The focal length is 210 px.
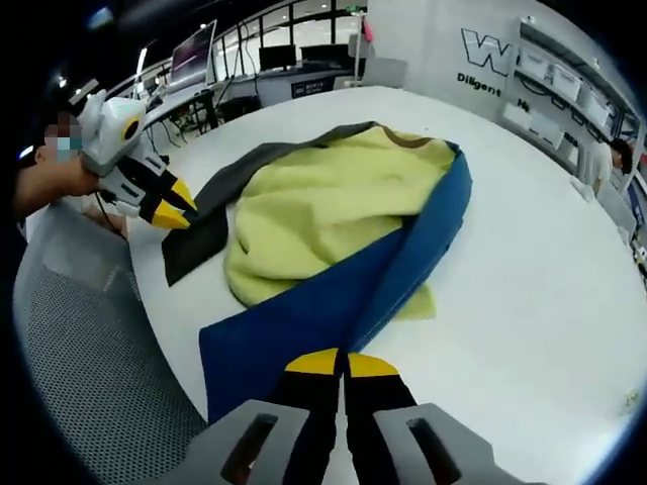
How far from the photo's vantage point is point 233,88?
1941mm

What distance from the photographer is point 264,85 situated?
169.3cm

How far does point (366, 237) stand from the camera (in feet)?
0.590

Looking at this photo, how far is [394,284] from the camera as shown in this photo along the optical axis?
5.70 inches

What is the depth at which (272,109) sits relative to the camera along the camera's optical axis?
20.68 inches

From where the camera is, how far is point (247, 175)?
0.777 ft

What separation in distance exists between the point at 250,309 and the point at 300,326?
42mm

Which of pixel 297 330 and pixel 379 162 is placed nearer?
pixel 297 330

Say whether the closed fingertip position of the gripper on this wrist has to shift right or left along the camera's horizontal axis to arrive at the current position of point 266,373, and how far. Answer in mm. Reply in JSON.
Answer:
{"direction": "left", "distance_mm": 58}

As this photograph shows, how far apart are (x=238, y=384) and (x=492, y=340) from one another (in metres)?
0.202

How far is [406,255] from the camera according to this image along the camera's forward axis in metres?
0.156

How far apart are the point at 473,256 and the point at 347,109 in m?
0.509

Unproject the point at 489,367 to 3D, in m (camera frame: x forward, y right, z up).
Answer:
(0.118, 0.123, -0.092)

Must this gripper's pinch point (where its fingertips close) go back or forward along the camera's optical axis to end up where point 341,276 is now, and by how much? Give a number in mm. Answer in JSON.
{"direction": "forward", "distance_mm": 37}

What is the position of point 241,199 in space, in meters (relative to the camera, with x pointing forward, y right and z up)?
(0.218, -0.105, 0.060)

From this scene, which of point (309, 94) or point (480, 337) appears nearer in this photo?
point (480, 337)

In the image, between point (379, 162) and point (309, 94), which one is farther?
point (309, 94)

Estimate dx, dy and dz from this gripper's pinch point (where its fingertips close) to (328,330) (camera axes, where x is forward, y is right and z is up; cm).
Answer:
(1.6, -1.6, 0.0)

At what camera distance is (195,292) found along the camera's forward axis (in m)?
0.164

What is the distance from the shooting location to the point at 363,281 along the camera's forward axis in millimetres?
163

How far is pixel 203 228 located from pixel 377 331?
0.210m

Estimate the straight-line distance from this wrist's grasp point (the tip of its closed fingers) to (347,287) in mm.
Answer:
43

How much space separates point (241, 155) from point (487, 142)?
0.606m

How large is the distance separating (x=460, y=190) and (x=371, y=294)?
0.153 meters

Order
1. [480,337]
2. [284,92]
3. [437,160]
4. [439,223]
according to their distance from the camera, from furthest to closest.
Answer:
[284,92] → [437,160] → [439,223] → [480,337]

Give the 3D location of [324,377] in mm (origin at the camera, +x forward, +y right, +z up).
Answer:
(76, -4, -51)

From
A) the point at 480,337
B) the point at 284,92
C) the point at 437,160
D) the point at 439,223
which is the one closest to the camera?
the point at 480,337
